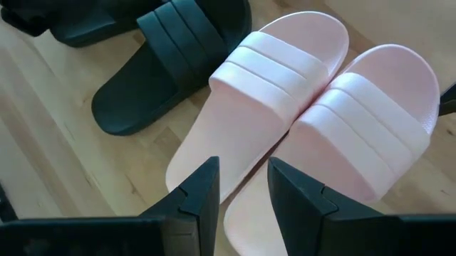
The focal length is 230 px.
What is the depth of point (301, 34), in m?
0.24
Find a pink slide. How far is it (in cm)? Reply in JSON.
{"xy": [281, 67], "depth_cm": 21.9}
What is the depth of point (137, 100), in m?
0.29
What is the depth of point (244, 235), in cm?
23.4
